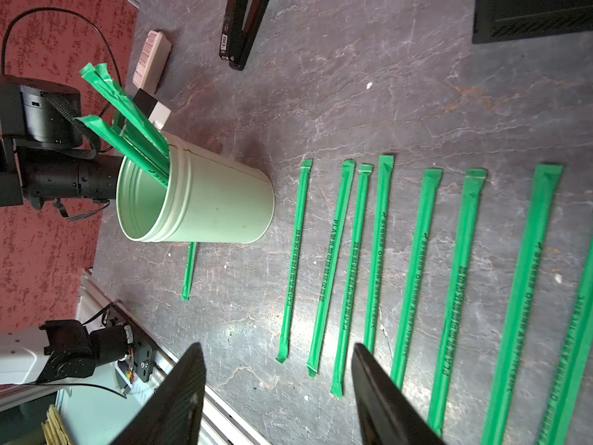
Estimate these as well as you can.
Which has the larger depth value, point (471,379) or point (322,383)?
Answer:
Point (322,383)
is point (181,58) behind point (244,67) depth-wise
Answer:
Yes
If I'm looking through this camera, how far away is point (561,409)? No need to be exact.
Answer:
199 mm
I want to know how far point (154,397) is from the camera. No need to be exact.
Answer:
66 mm
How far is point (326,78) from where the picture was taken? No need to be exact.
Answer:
319 mm
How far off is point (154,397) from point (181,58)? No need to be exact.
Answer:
595 mm
